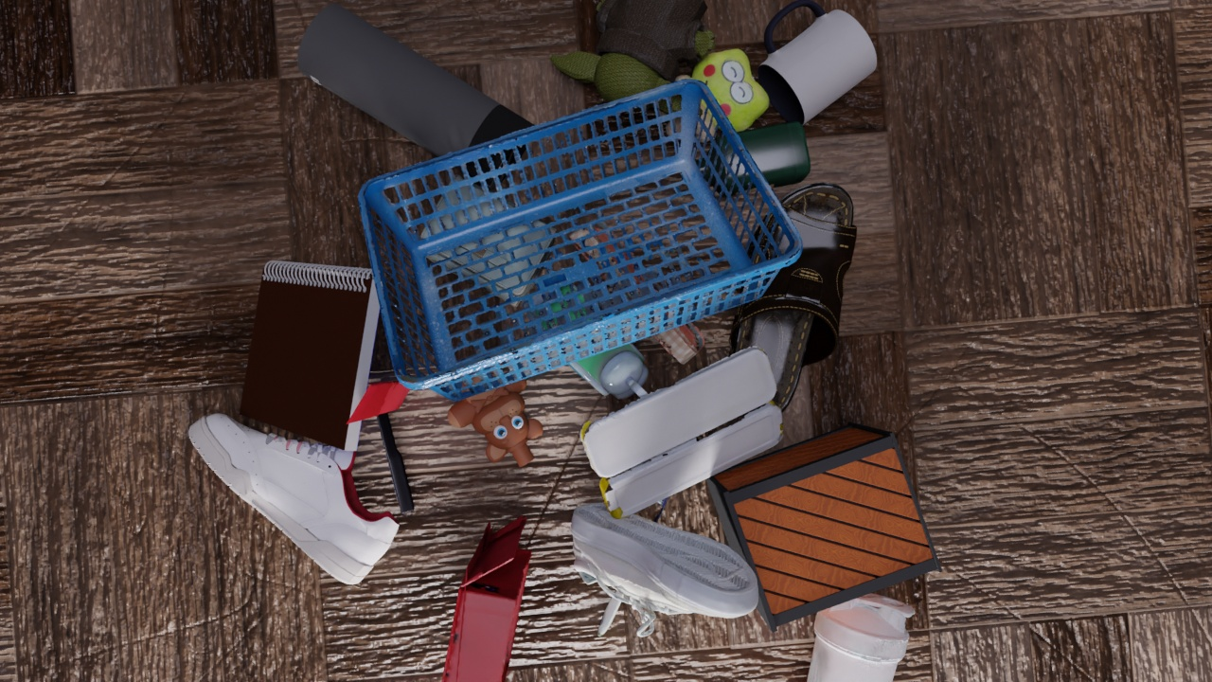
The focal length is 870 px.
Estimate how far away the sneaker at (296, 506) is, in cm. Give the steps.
Opposite edges: (200, 418), (373, 567)
Physical span across the view ≈ 24.1 cm
Span in the image = √((373 − 200)² + (567 − 418)²) = 228 px
Distance from the camera = focal length × physical span ÷ span in the image = 870 × 24.1 ÷ 228 = 92.0 cm
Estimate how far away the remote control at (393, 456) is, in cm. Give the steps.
Opposite edges: (384, 413), (408, 513)
Physical span across the view ≈ 11.1 cm
Span in the image = √((408 − 384)² + (513 − 413)²) = 103 px
Distance from the camera = focal length × physical span ÷ span in the image = 870 × 11.1 ÷ 103 = 93.8 cm
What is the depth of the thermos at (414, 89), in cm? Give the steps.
Opposite edges: (310, 22), (499, 137)
Physical span across the view ≈ 23.4 cm
Span in the image = √((499 − 310)² + (137 − 22)²) = 221 px
Distance from the camera = focal length × physical span ÷ span in the image = 870 × 23.4 ÷ 221 = 92.1 cm
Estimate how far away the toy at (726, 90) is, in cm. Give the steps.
Opposite edges: (707, 54), (761, 115)
Physical span across the view ≈ 8.8 cm
Span in the image = √((761 − 707)² + (115 − 54)²) = 81 px
Distance from the camera = focal length × physical span ÷ span in the image = 870 × 8.8 ÷ 81 = 94.5 cm
